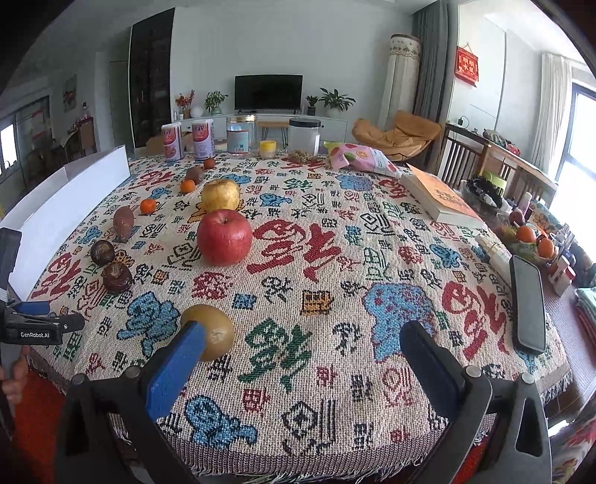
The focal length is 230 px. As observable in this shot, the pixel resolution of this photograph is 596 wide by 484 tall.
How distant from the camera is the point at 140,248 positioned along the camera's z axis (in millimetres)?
271

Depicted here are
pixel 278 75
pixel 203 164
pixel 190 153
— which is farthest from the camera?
pixel 278 75

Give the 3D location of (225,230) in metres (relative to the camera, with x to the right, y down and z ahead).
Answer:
(-0.080, -0.027, 0.232)

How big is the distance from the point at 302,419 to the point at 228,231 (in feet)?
0.627

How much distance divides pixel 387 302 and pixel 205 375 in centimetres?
19.3

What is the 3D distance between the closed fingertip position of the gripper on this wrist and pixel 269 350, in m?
0.080

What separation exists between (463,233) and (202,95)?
3273 millimetres

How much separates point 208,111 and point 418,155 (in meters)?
2.646

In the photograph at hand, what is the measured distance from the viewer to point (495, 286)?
25.7 centimetres

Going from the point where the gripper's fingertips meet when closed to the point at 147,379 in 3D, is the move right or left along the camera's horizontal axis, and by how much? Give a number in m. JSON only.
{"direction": "left", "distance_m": 0.054}

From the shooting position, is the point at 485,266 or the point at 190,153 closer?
the point at 485,266

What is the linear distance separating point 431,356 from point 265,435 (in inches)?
5.21

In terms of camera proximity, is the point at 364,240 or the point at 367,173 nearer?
the point at 364,240

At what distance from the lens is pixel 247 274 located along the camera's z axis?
0.837 feet

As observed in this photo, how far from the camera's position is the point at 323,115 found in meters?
2.468

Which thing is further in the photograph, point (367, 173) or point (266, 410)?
point (367, 173)

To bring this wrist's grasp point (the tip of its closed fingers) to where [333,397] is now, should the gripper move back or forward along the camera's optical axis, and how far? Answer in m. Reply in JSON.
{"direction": "forward", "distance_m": 0.028}

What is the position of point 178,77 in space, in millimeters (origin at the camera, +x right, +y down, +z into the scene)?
(-1627, -2359, 1999)

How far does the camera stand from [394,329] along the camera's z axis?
0.210 meters

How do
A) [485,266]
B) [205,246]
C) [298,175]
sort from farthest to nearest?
[298,175], [485,266], [205,246]

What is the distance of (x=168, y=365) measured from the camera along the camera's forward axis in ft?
0.226

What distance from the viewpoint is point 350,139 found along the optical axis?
258.7 cm

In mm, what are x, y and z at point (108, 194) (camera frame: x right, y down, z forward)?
(-487, -155, 412)

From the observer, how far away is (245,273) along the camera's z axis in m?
0.256

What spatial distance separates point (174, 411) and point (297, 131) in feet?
1.957

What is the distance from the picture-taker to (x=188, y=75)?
206.9cm

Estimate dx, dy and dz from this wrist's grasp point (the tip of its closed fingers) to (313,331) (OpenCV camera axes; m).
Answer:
(0.009, 0.032, 0.073)
